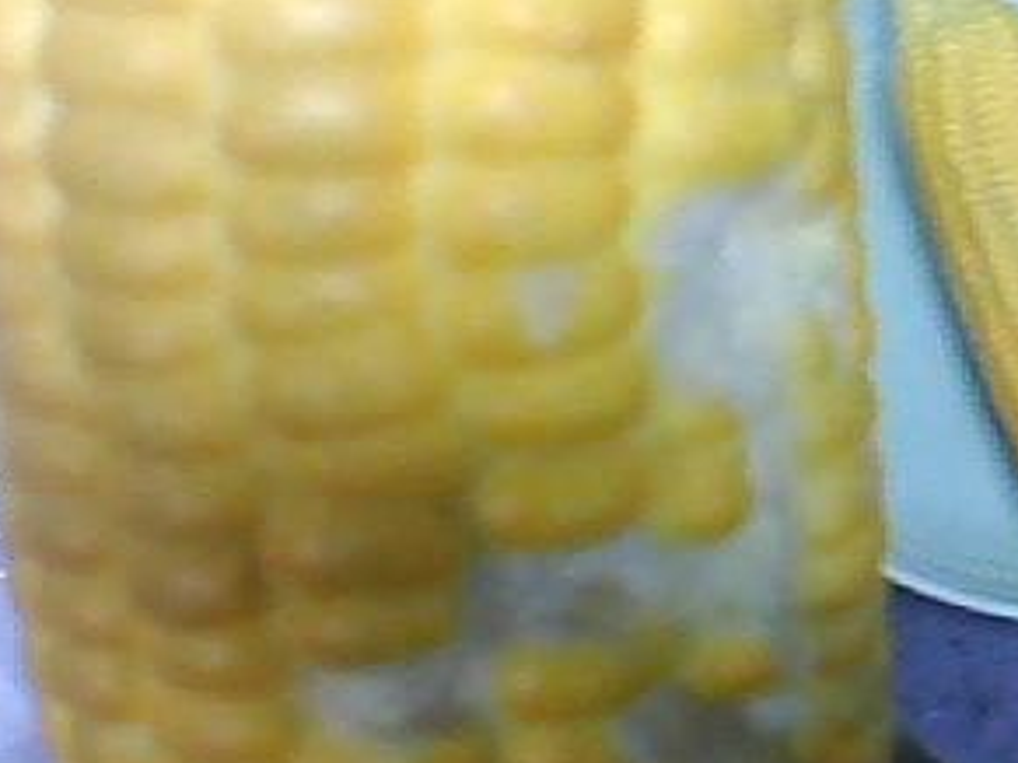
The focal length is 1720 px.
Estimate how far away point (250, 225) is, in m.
0.075
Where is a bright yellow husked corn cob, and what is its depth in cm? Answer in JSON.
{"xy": [386, 33], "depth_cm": 7.3}
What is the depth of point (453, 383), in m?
0.077
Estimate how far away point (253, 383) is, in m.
0.077
